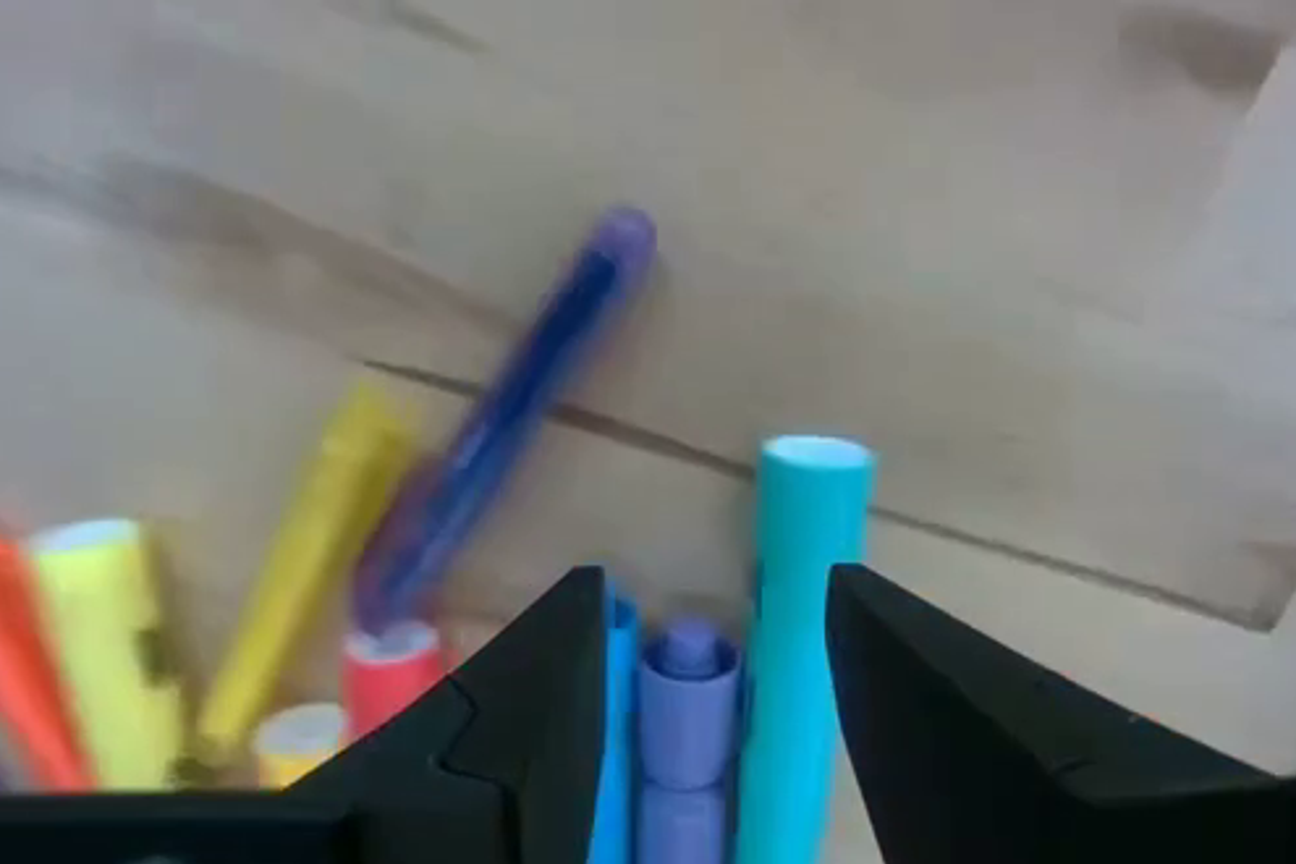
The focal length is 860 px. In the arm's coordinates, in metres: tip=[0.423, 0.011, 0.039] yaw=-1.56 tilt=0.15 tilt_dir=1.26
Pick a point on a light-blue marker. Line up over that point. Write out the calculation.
Light-blue marker: at (799, 671)
Spot straight below the gripper: (747, 512)
Error right in the picture: about 0.011 m
Error up in the picture: about -0.026 m
Picture right, in the arm's axes = (cos(yaw), sin(yaw)) = (cos(-1.56), sin(-1.56)) = (0.011, -1.000)
Picture up, in the arm's axes = (-sin(yaw), cos(yaw)) = (1.000, 0.011)
Move = error right * picture right + error up * picture up = 0.011 * (0.011, -1.000) + (-0.026) * (1.000, 0.011) = (-0.026, -0.011) m
Goal = tip + move = (0.423, 0.011) + (-0.026, -0.011) = (0.397, 0.000) m
Distance to move = sqrt((-0.026)^2 + (-0.011)^2) = 0.028 m
Lined up to begin with (within 0.02 m)? 0.028 >= 0.02, so no
